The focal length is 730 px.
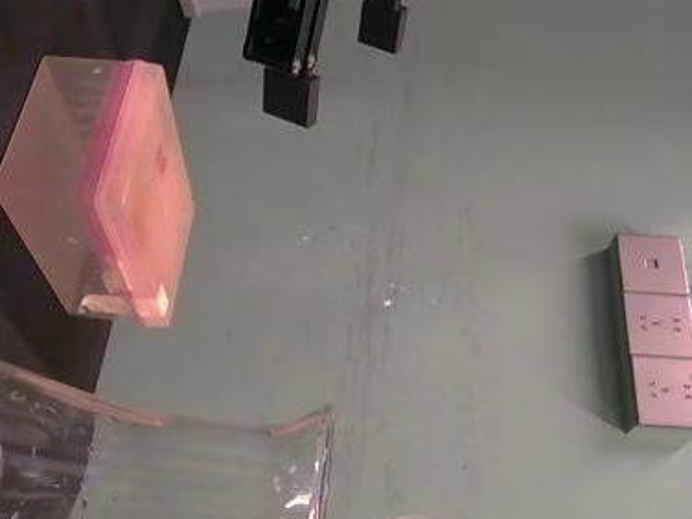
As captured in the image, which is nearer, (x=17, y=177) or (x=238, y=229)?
(x=17, y=177)

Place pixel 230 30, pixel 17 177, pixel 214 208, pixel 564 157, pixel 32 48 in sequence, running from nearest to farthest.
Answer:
pixel 17 177, pixel 32 48, pixel 214 208, pixel 564 157, pixel 230 30

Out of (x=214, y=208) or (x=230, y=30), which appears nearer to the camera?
(x=214, y=208)

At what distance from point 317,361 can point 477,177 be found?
0.334 m

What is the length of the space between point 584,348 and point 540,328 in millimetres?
57

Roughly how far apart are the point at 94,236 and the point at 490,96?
2.632 ft

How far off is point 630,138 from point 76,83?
0.849 metres

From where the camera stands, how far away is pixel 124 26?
442mm

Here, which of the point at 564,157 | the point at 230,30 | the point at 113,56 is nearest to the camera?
the point at 113,56

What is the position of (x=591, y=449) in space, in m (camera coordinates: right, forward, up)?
(0.275, 0.784, -0.213)

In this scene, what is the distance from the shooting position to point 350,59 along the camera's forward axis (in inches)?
41.23

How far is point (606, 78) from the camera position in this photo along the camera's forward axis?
105.7 cm

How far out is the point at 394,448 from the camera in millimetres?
777

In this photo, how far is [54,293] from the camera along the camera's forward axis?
0.376 m

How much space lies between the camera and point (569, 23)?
3.639ft

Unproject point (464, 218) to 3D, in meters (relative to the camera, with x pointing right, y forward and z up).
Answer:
(0.152, 0.927, 0.052)

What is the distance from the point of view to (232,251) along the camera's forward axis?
0.887 metres

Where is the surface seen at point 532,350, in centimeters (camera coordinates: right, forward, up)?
(22.1, 84.1, -10.8)

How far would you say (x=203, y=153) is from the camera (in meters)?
0.955

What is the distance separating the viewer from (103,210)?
1.015 feet

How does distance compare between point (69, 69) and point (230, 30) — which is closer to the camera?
point (69, 69)

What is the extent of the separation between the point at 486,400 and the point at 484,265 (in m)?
0.175

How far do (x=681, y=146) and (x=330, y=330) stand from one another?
56.6 centimetres
